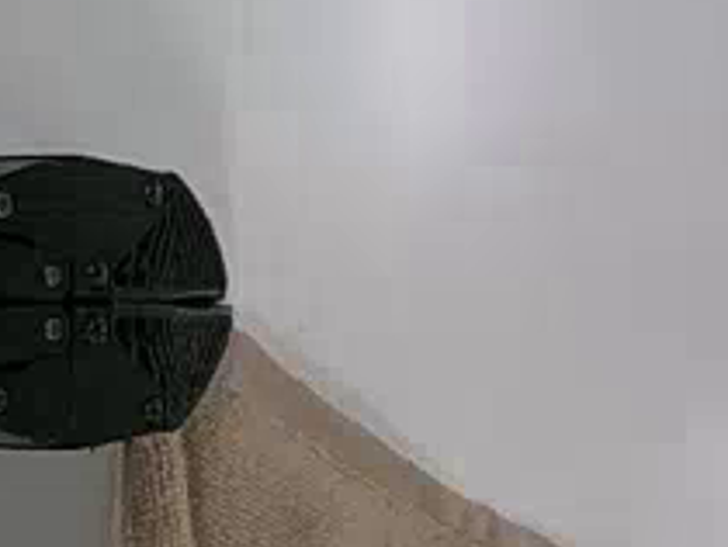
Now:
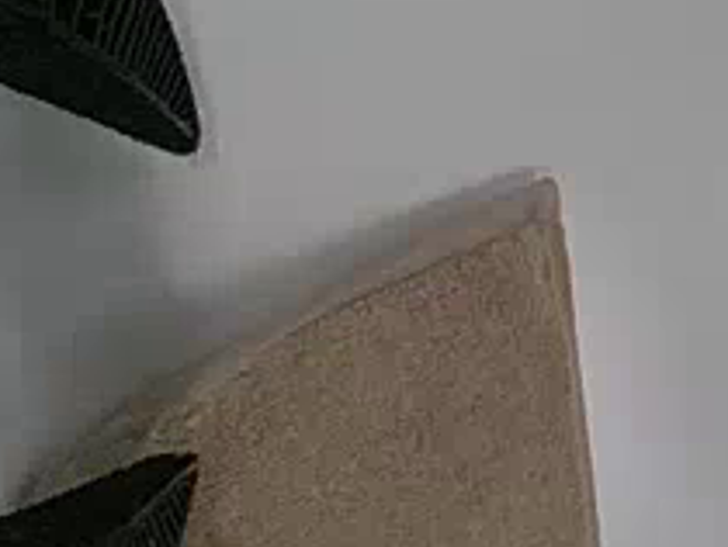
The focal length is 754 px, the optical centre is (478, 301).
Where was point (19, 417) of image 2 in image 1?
out of view
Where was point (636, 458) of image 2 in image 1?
out of view
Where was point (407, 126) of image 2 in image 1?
out of view
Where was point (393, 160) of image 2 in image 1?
out of view
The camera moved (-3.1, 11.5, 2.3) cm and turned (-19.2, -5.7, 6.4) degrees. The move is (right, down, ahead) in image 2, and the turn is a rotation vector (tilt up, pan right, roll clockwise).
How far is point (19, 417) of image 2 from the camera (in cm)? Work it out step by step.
Match in image 1: out of view, so can't triangulate
Depth by eye ≈ 18.3 cm
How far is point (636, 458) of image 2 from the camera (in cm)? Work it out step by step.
Match in image 1: out of view, so can't triangulate
Depth by eye ≈ 34.5 cm
